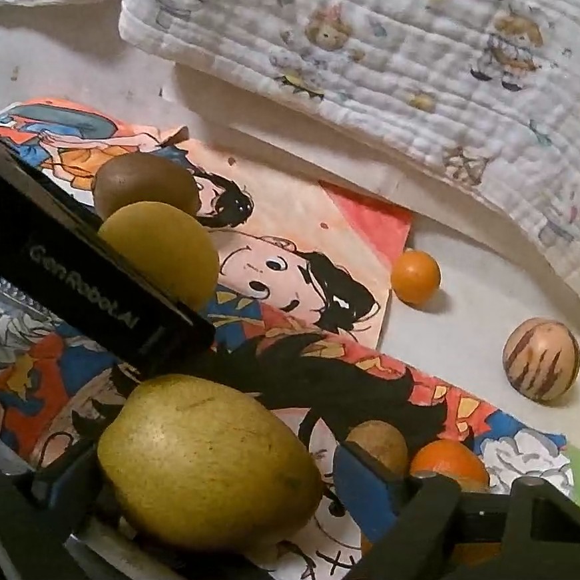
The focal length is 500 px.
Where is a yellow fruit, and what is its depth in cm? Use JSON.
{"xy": [204, 469], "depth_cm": 11.8}
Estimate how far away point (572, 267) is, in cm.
28.5
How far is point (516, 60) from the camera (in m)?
0.241
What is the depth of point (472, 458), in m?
0.173
